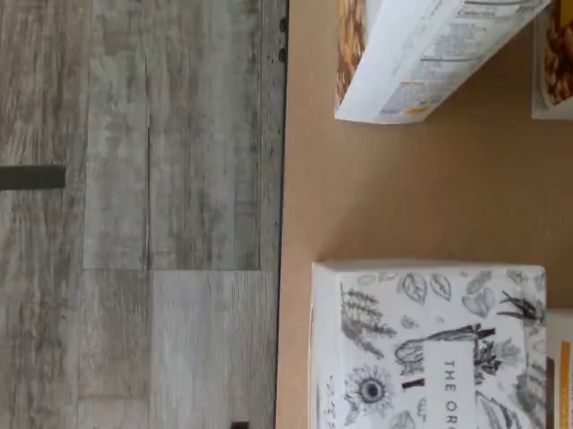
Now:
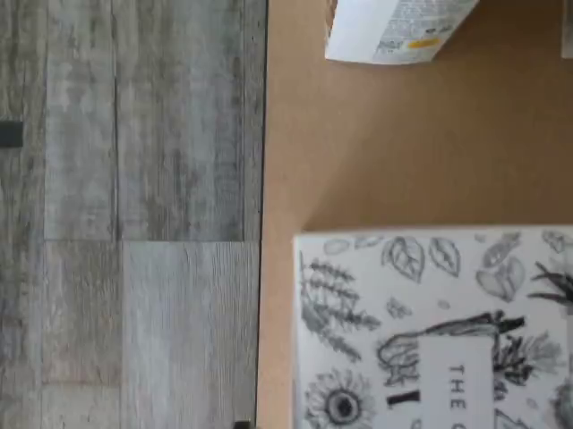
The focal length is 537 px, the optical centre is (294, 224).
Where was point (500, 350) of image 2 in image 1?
[479, 351]
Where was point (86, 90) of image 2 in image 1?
[122, 139]
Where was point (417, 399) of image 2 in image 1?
[422, 384]
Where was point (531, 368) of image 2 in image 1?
[500, 363]
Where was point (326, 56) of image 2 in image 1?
[335, 117]
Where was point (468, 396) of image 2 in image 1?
[457, 382]
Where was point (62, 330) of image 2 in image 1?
[97, 350]
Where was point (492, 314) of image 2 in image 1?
[473, 326]
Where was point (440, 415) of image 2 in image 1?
[438, 395]
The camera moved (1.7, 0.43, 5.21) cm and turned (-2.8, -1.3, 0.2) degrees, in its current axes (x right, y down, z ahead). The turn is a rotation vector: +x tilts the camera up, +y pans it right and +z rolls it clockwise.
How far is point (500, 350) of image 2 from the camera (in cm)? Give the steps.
Match in image 1: (479, 351)
Lens distortion: small
Without the rotation = (479, 351) rotated by (2.8, 1.3, -0.2) degrees = (491, 324)
Parallax in y = 324 - 350 = -26 px
Pixels from centre = 324 - 224 = 100 px
Depth = (focal length · move down - pixels from centre · move ahead) / parallax = (537 · 0.43 - 100 · 5.21) / (-26) = (230.91 - 521) / (-26) = -290.09 / (-26) = 11.2 cm
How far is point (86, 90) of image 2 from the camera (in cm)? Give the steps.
Match in image 1: (122, 139)
Lens distortion: small
Without the rotation = (122, 139) rotated by (2.8, 1.3, -0.2) degrees = (134, 113)
Parallax in x = 134 - 86 = 48 px
Pixels from centre = 134 - 294 = -160 px
Depth = (focal length · move right - pixels from centre · move ahead) / parallax = (537 · 1.7 - (-160) · 5.21) / 48 = (912.9 - (-833.6)) / 48 = 1746.5 / 48 = 36.4 cm
